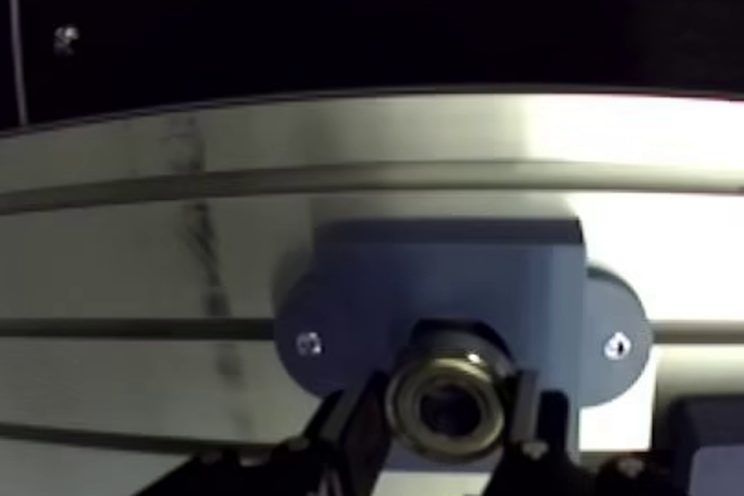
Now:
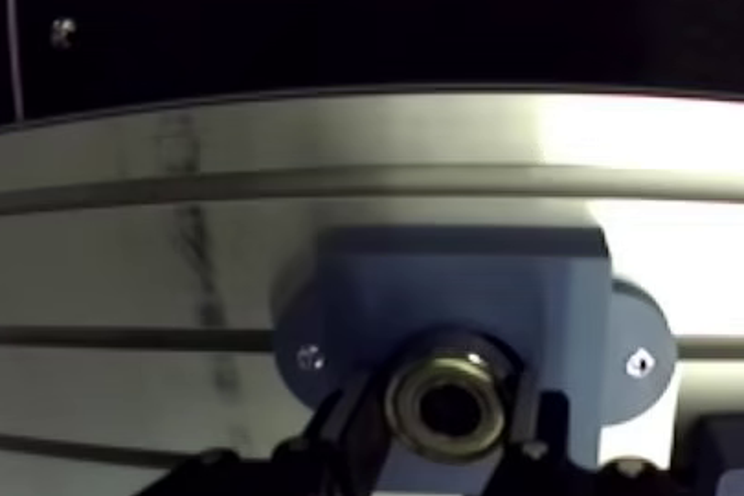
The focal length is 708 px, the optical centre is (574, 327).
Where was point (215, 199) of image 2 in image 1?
[220, 195]
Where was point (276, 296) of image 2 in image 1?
[278, 288]
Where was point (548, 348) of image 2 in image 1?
[531, 335]
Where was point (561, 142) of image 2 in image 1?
[547, 139]
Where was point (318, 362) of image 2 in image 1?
[316, 348]
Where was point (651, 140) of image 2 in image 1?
[627, 137]
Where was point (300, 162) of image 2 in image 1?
[300, 160]
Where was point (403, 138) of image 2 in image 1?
[398, 137]
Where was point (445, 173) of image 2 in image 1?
[435, 170]
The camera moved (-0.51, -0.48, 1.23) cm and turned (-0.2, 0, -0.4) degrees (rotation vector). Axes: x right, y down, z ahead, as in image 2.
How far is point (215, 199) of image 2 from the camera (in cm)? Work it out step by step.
Match in image 1: (220, 195)
Lens distortion: too large to triangulate
Estimated depth ≈ 18.6 cm
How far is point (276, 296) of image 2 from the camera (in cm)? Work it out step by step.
Match in image 1: (278, 288)
Lens distortion: too large to triangulate
Estimated depth ≈ 19.9 cm
